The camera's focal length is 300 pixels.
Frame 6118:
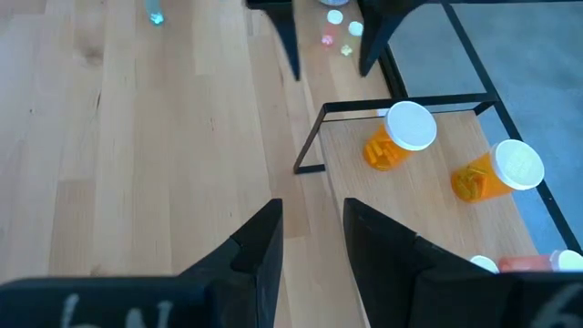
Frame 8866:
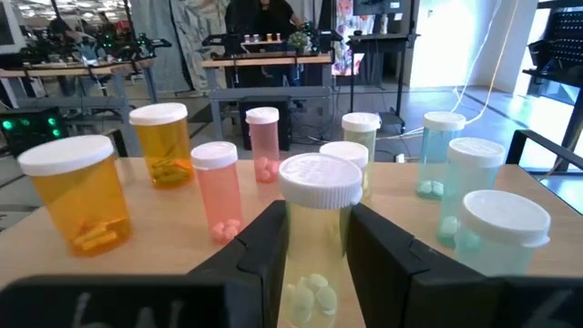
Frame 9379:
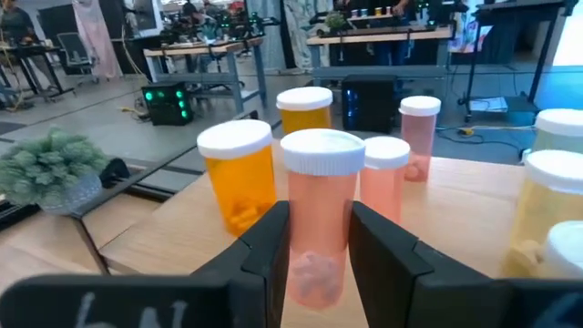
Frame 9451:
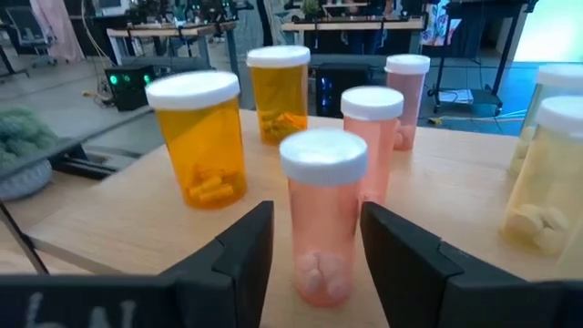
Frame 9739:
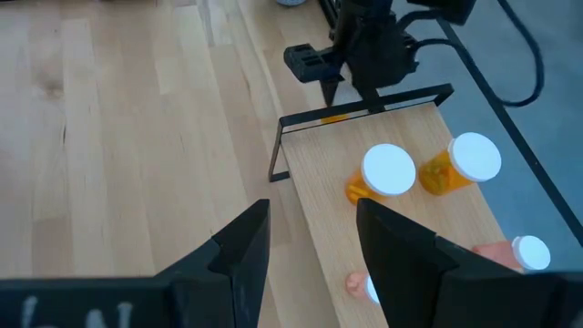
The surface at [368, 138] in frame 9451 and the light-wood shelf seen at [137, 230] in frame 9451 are 125 millimetres apart.
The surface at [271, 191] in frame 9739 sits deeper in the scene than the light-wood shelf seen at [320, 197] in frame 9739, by 143 millimetres.
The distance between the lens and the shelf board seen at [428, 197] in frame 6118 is 298 millimetres.
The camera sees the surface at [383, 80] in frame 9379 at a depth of 2576 millimetres.
